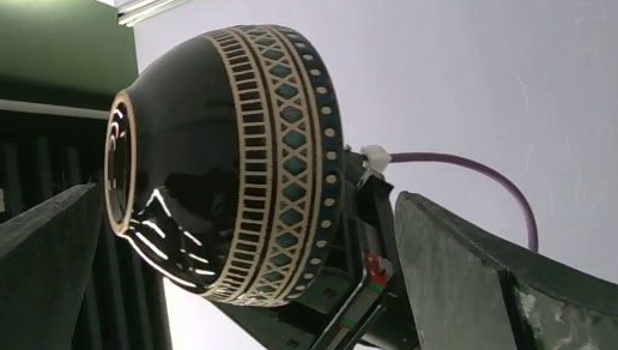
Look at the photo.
The spot at <218, 164>: less than 7.5 cm from camera?
=> No.
What's the distance to the bowl at <229, 167> from the camera position (cm)? Tell me briefly.
=> 16 cm or so.
Which lies at a shorter distance from the camera: the spot at <304, 225> or the spot at <22, 72>? Tell me briefly.
=> The spot at <304, 225> is the nearer one.
From this vantage point, how far off is the spot at <267, 143> (cm)? Tell me briefly.
=> Depth: 16 cm.
